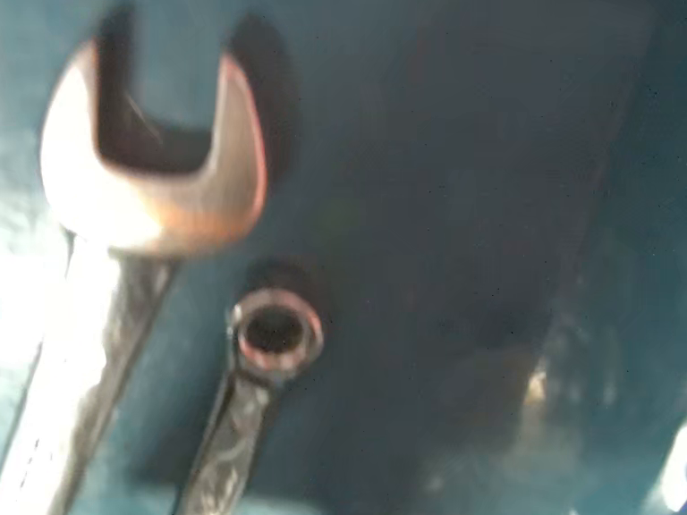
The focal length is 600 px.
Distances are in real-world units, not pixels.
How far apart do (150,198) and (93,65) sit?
0.053ft

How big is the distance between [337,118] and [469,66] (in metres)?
0.015

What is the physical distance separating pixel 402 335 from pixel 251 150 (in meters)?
0.032

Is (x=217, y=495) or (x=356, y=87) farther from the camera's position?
(x=217, y=495)

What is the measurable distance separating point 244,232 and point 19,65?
1.32 inches

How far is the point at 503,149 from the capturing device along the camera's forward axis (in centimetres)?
7.6

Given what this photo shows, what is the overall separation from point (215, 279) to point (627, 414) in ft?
0.196

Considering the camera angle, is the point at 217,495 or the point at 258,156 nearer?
the point at 258,156

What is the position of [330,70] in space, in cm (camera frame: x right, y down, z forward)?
(-0.2, -2.0, 7.0)

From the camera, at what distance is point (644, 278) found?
0.086m

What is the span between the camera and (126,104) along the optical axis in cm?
6.9

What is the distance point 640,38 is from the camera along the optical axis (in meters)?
0.074

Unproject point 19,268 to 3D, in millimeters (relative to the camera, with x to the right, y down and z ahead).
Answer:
(-45, 1, 76)

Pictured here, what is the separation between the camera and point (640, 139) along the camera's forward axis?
78mm

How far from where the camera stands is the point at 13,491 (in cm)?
9.1

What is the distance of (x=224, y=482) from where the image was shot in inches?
3.69

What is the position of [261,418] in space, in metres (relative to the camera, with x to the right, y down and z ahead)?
(-0.013, 0.022, 0.089)

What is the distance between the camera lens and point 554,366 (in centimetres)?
9.0

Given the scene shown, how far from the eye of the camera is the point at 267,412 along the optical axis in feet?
0.292

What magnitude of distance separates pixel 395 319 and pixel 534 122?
0.028 m
